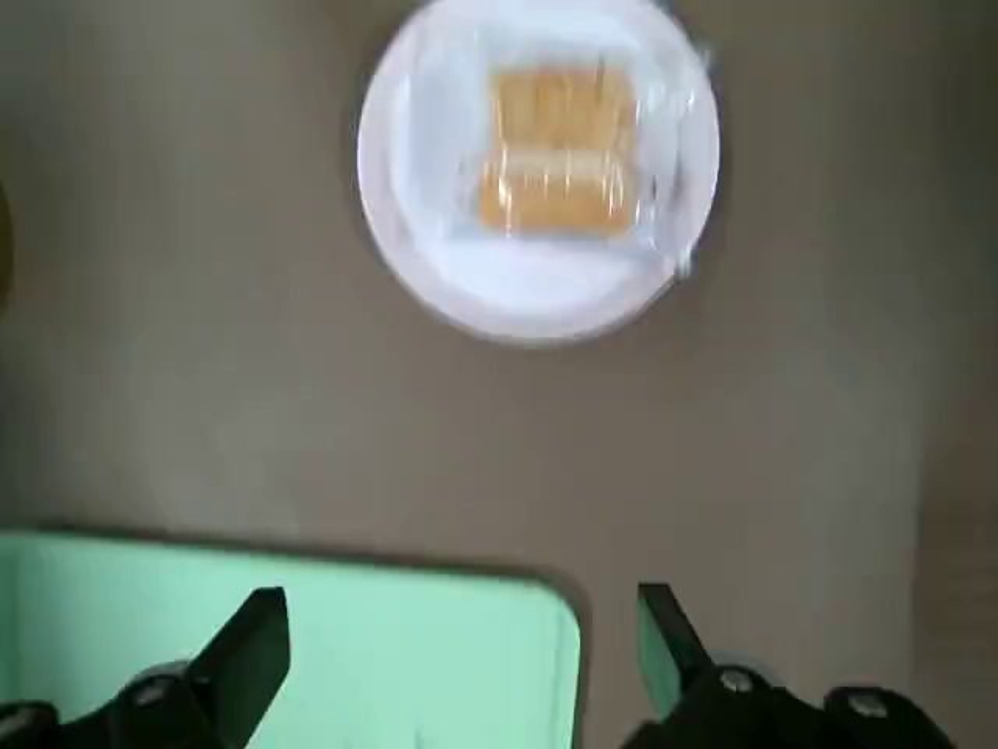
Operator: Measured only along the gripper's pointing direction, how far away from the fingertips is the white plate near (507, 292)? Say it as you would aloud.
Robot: seven inches
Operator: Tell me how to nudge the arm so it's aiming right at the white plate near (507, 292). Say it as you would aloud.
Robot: zero inches to the right, three inches up
